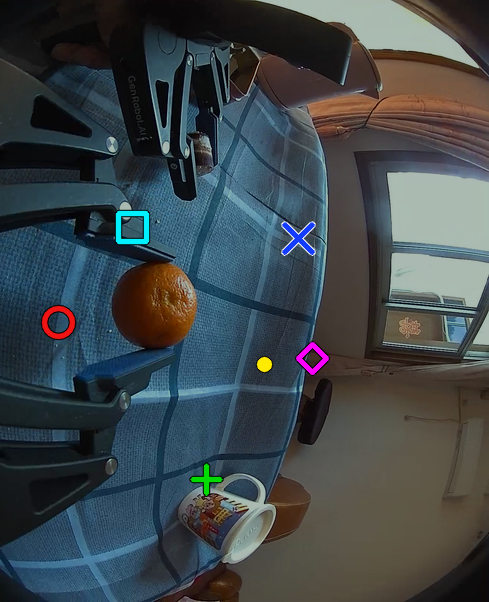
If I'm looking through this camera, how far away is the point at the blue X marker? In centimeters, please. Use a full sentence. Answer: The range from the camera to the point at the blue X marker is 32.0 centimetres.
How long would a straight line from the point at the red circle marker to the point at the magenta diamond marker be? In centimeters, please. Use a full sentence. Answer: The point at the red circle marker and the point at the magenta diamond marker are 237.5 centimetres apart.
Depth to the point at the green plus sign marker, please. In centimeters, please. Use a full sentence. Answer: The point at the green plus sign marker is at a depth of 24.4 centimetres.
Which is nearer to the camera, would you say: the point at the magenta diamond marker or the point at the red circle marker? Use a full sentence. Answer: For the point at the magenta diamond marker versus the point at the red circle marker, closer to the camera is the point at the red circle marker.
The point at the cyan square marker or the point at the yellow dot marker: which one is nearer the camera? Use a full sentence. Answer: In this photo, of the point at the cyan square marker and the point at the yellow dot marker, the one closer to the camera is the point at the cyan square marker.
